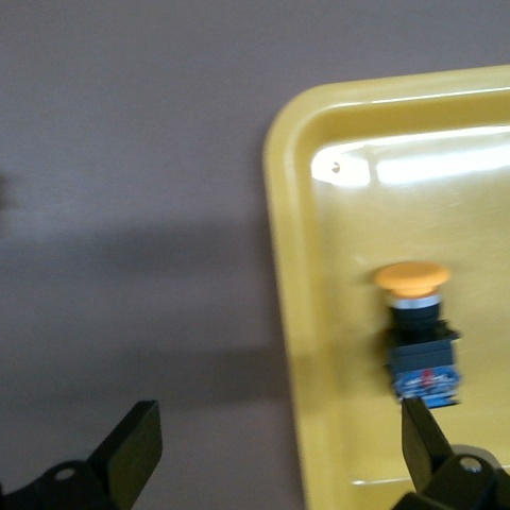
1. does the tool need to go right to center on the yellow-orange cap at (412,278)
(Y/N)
Y
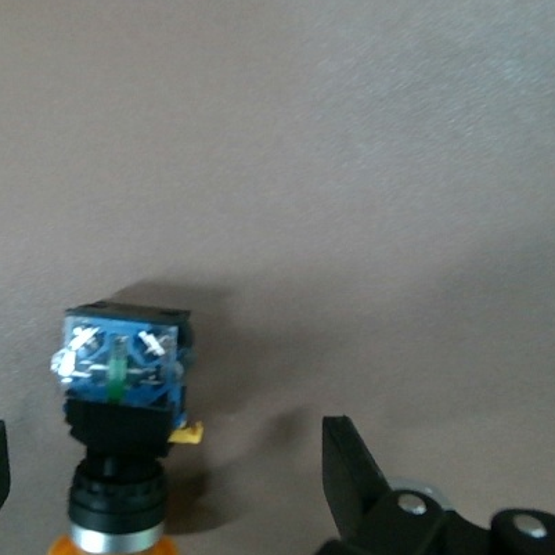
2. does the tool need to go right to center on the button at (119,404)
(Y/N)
N
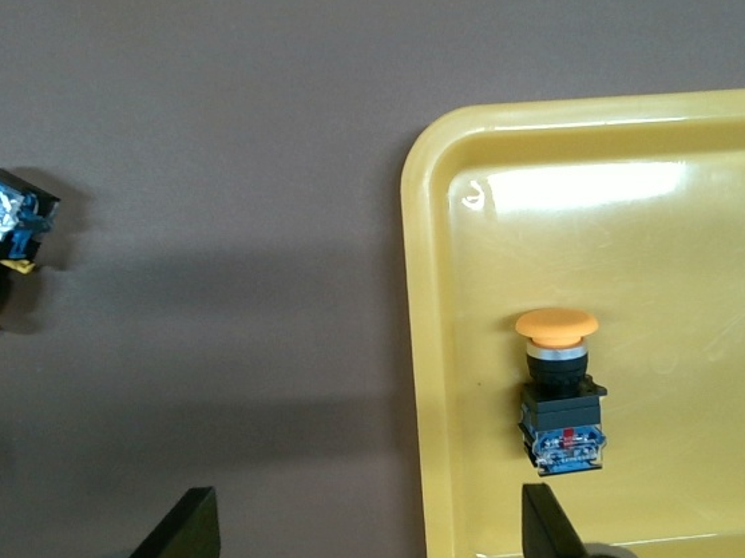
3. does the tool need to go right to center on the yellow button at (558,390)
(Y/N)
Y
